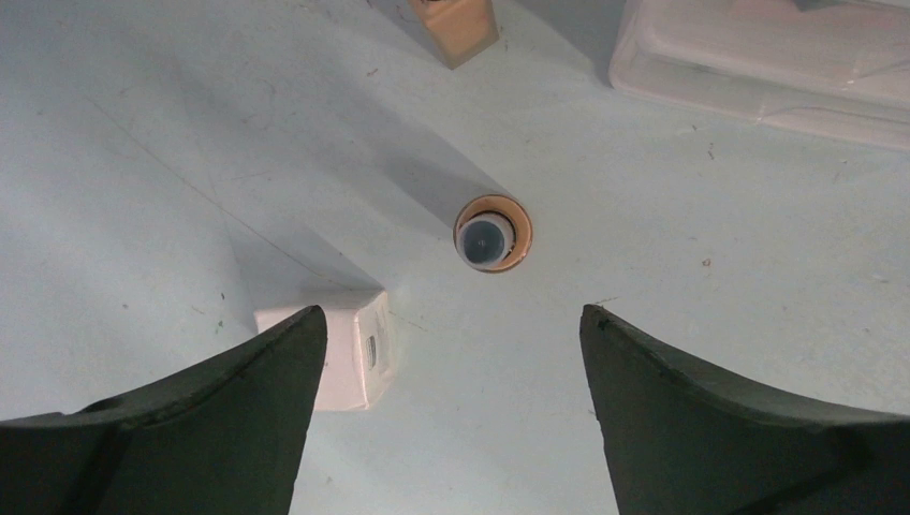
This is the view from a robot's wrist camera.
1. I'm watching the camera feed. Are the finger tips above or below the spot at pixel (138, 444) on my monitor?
Above.
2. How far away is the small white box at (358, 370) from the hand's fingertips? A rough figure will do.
0.11 meters.
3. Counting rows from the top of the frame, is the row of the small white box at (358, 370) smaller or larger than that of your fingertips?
Larger.
